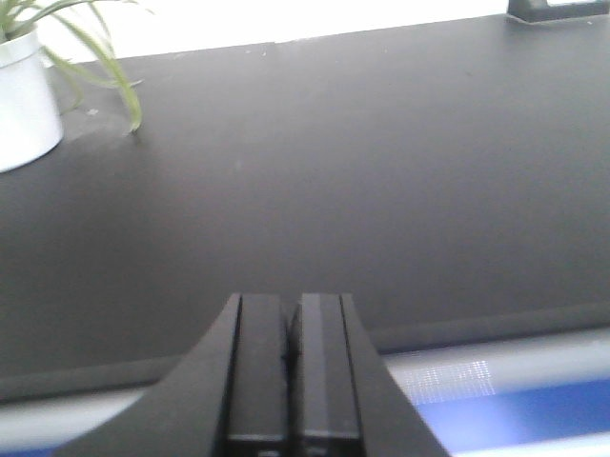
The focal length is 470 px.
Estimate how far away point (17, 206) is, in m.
0.461
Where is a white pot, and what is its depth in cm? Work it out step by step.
Pixel: (21, 106)
Opposite edges: (31, 30), (31, 161)
Size in pixels = 161 - 30 = 131 px
True size ≈ 14.2 cm
Distance from the camera = focal length × true size / size in pixels = 470 × 14.2 / 131 = 50.9 cm
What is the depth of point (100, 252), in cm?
38.0
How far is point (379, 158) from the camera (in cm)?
46.9
